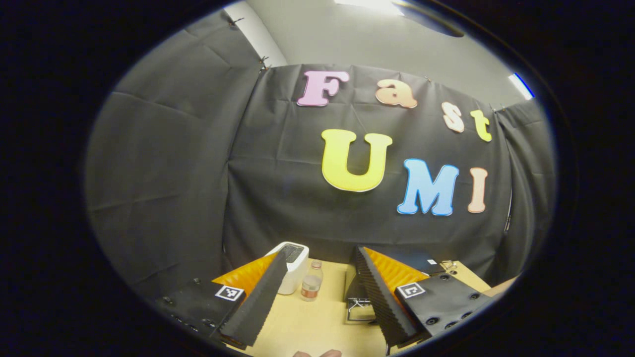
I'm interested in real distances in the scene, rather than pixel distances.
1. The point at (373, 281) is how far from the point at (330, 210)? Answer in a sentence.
It comes to 68.4 centimetres.
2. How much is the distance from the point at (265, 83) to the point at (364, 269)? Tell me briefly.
Around 123.0 centimetres, point to point.
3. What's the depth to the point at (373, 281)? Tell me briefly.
Looks like 8.3 centimetres.
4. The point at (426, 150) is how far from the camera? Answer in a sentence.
The point at (426, 150) sits about 71.2 centimetres away.
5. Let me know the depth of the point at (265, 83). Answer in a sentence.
The point at (265, 83) sits about 86.5 centimetres away.
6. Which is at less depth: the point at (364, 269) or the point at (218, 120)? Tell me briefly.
The point at (364, 269), by the look of it.
